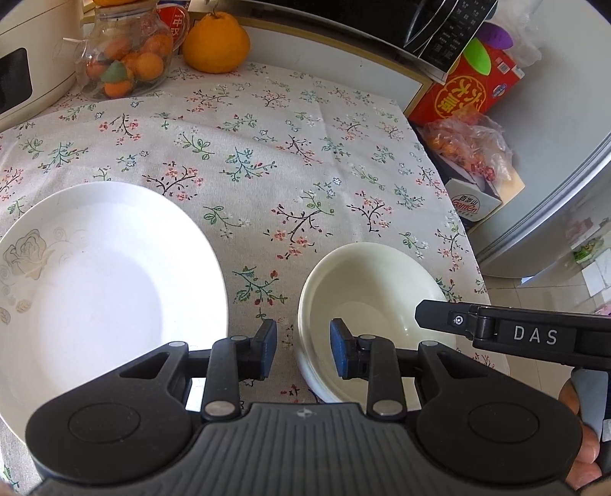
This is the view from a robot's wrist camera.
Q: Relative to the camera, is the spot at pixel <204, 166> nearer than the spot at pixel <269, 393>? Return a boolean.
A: False
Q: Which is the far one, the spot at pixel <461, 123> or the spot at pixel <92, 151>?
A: The spot at pixel <461, 123>.
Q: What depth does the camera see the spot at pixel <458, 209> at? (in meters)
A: 0.686 m.
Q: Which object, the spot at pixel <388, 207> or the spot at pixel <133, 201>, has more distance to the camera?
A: The spot at pixel <388, 207>.
